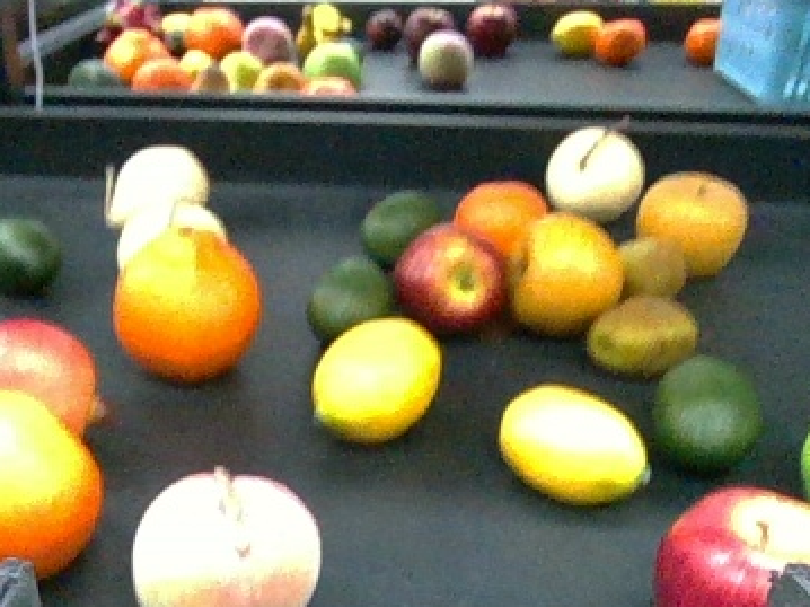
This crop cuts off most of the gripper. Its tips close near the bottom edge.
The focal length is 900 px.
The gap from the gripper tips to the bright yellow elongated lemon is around 40 centimeters.
